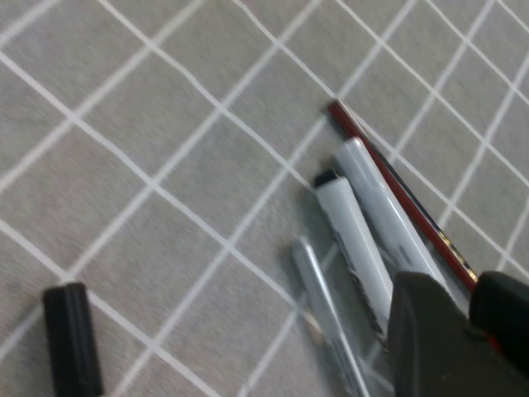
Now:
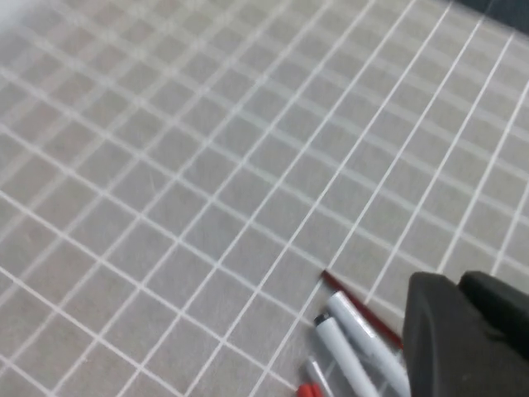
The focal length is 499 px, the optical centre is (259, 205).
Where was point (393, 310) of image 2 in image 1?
[425, 183]
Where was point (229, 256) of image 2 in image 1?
[176, 35]
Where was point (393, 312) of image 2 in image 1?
[426, 185]
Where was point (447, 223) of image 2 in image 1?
[501, 73]
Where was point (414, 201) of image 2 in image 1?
[462, 29]
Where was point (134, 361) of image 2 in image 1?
out of view
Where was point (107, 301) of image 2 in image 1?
out of view
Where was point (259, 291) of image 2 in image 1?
[225, 110]
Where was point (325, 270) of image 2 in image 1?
[335, 100]
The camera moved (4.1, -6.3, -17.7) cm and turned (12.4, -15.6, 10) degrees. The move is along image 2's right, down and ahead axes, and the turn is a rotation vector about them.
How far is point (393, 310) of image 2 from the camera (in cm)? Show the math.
Match in image 1: (425, 183)
Lens distortion: small
Without the rotation = (425, 183) rotated by (-12.4, 15.6, -10) degrees = (600, 250)
Shift in x = 600 - 393 = 207 px
Pixels from centre = 600 - 259 = 341 px
Depth = (focal length · move right - pixels from centre · move ahead) / shift = (499 · 4.1 - 341 · (-17.7)) / 207 = (2045.9 - (-6035.7)) / 207 = 8081.6 / 207 = 39.0 cm
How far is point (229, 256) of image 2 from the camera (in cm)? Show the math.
Match in image 1: (176, 35)
Lens distortion: small
Without the rotation = (176, 35) rotated by (-12.4, 15.6, -10) degrees = (296, 155)
Shift in y = 155 - 256 = -101 px
Pixels from centre = 155 - 205 = -50 px
Depth = (focal length · move down - pixels from centre · move ahead) / shift = (499 · (-6.3) - (-50) · (-17.7)) / (-101) = (-3143.7 - 885) / (-101) = -4028.7 / (-101) = 39.9 cm
